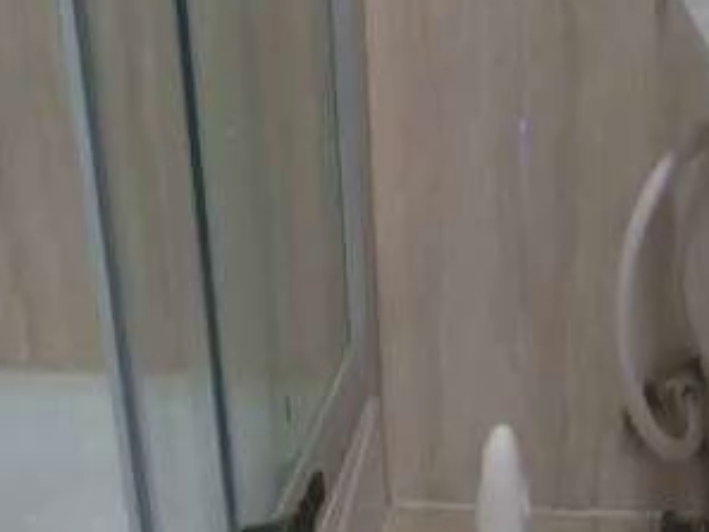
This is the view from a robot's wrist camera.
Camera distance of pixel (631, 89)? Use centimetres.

It's about 83.9 centimetres away.

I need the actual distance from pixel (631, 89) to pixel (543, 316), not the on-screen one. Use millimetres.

Looks like 222 millimetres.

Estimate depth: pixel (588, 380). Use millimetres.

Roughly 912 millimetres from the viewpoint.

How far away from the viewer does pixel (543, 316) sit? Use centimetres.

90.7 centimetres, roughly.

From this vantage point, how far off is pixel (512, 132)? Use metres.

Roughly 0.867 metres.

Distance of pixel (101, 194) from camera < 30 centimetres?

Nope

